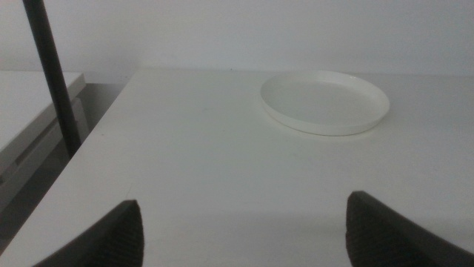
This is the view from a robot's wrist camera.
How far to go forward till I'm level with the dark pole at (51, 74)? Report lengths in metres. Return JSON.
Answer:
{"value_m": 0.29}
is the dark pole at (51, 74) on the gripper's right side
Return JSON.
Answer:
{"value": false}
